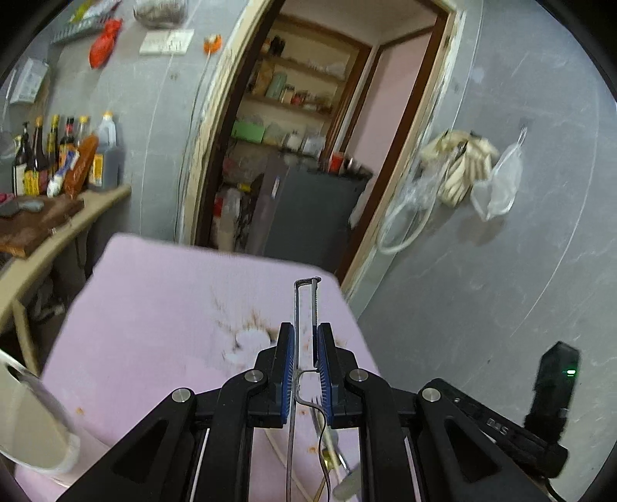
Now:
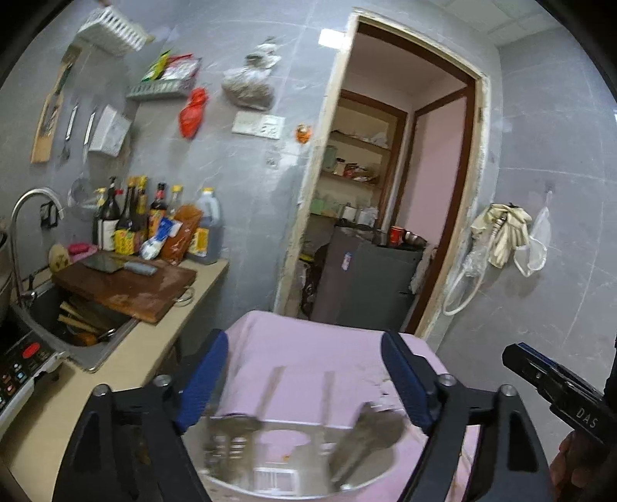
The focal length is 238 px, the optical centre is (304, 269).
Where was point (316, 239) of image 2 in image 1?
[256, 168]
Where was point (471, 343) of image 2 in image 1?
[413, 290]
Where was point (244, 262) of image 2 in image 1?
[145, 186]
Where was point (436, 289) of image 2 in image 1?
[374, 221]
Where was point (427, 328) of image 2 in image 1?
[362, 265]
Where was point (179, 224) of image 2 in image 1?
[78, 155]
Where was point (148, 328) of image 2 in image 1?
[21, 263]
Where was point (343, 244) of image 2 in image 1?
[275, 171]
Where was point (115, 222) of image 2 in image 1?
[24, 166]
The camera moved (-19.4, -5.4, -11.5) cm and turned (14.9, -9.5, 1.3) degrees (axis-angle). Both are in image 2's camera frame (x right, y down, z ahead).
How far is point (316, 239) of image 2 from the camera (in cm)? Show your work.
Match in image 1: (256, 168)
Lens distortion: too large to triangulate
Estimated depth ≈ 213.3 cm
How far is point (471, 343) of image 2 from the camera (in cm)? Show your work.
Match in image 1: (413, 290)
Lens distortion: too large to triangulate
Estimated depth ≈ 83.3 cm
